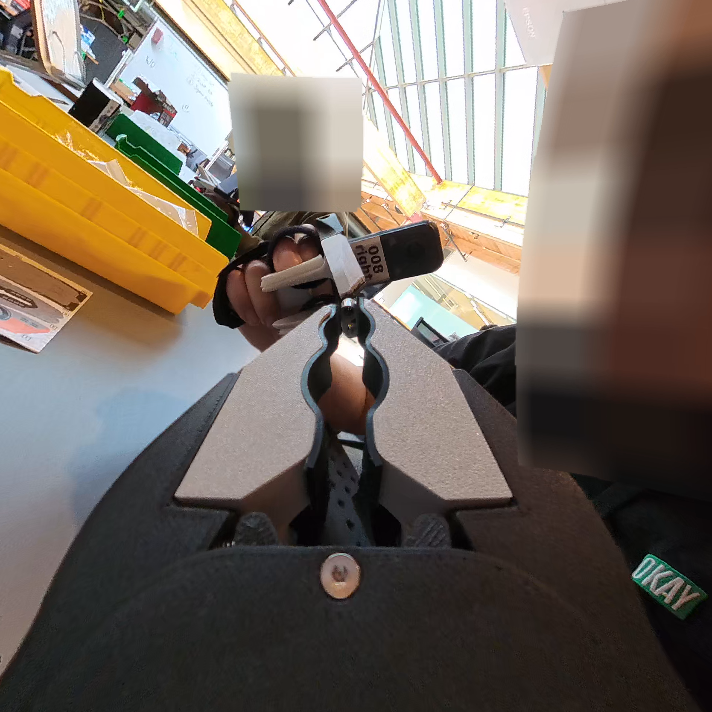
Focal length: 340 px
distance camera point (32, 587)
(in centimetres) 14.7 cm.
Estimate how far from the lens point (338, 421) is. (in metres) Depth: 0.454 m.
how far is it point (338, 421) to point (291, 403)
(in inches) Best guess: 14.7 in.
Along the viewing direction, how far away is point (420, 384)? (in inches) Looks like 3.6 in.
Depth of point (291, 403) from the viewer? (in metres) That's 0.086 m.
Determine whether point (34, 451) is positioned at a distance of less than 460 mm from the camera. Yes.
